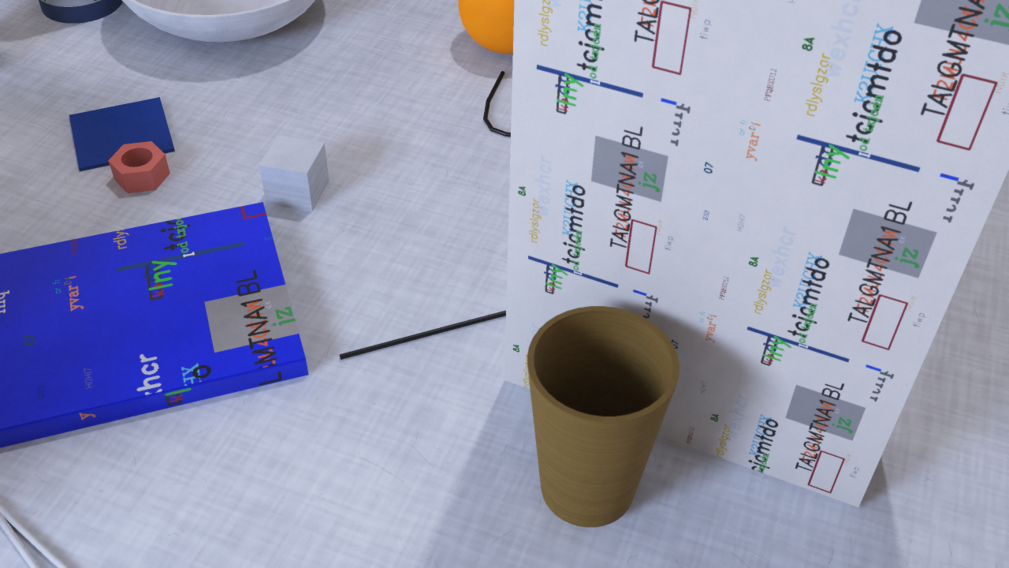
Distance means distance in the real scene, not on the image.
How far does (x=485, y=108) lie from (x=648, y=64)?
0.369 metres

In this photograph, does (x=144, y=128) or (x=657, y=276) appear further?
(x=144, y=128)

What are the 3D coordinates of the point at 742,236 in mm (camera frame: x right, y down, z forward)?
(105, -21, 480)

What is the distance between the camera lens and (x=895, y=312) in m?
0.472

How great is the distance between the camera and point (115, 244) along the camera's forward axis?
0.676 meters

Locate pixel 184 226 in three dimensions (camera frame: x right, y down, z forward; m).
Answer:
(-0.202, -0.036, 0.689)

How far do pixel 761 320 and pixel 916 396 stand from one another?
167 mm

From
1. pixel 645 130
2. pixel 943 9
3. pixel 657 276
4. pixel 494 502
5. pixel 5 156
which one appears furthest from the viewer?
pixel 5 156

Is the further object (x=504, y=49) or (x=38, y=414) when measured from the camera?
(x=504, y=49)

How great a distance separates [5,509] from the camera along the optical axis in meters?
0.554

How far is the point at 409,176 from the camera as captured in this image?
74.9cm

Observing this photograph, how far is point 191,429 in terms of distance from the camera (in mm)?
595

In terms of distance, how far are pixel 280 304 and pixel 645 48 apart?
0.299m

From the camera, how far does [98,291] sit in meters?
0.648

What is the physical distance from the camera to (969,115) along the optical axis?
39.8 centimetres

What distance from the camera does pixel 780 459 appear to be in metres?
0.567

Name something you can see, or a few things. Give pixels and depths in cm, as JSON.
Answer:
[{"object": "tile", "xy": [118, 131], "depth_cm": 77.4}, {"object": "cup", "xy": [601, 382], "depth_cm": 55.3}]

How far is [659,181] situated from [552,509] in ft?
0.605
